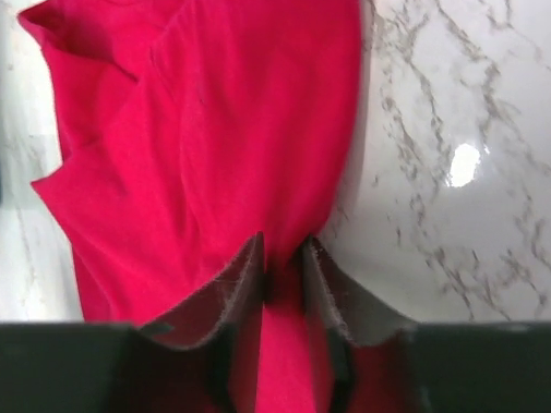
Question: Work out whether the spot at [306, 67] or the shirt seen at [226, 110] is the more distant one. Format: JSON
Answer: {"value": "shirt seen at [226, 110]"}

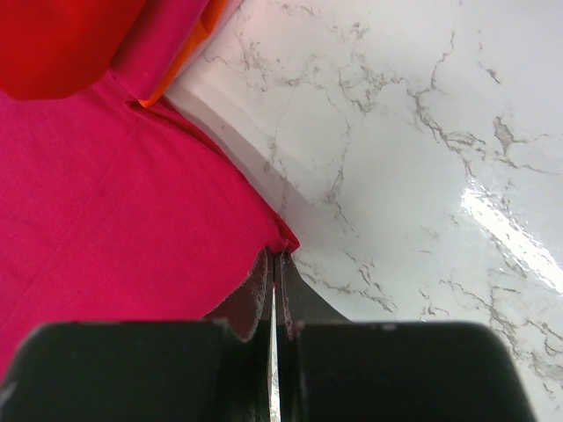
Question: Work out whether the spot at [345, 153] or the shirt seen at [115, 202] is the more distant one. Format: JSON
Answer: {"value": "shirt seen at [115, 202]"}

